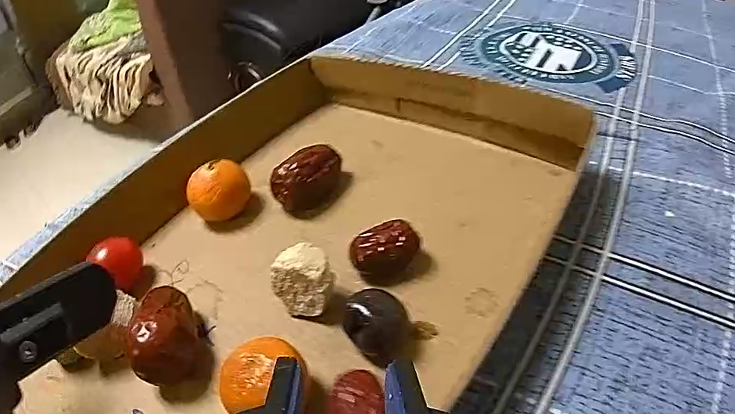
Cropping away the half of the image with the part of the blue plaid cloth at (734, 337), which half would be kept, right or left?
=> Left
Should a planner that only sees the left half of the picture be able to grasp the orange at (217, 192)?
=> Yes
